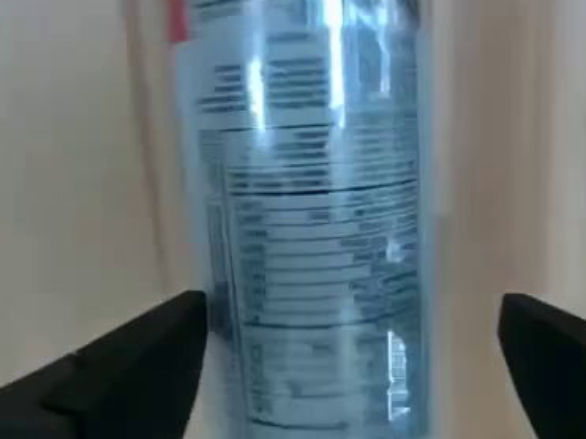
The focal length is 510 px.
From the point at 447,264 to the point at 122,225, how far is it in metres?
0.102

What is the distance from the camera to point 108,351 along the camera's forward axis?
76 mm

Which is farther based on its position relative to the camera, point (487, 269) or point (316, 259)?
point (487, 269)

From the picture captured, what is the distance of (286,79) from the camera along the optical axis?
8.5cm

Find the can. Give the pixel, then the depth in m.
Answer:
(302,225), 0.089 m

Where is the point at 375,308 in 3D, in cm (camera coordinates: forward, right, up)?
(9.3, 1.5, -1.6)

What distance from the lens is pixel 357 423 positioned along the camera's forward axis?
0.313 ft

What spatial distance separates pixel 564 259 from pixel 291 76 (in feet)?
0.454

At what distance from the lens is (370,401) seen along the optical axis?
0.313 ft

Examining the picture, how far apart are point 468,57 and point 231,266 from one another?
105mm

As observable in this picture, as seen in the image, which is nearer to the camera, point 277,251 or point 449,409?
point 277,251

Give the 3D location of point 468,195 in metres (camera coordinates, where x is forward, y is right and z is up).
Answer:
(0.163, 0.057, 0.008)

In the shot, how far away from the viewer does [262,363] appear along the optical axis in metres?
0.095

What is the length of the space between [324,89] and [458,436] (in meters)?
0.151

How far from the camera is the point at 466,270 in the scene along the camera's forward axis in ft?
0.554

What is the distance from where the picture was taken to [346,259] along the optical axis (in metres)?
0.090

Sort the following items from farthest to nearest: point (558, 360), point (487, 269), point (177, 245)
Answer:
point (487, 269), point (177, 245), point (558, 360)

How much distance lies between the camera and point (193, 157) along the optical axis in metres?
0.097
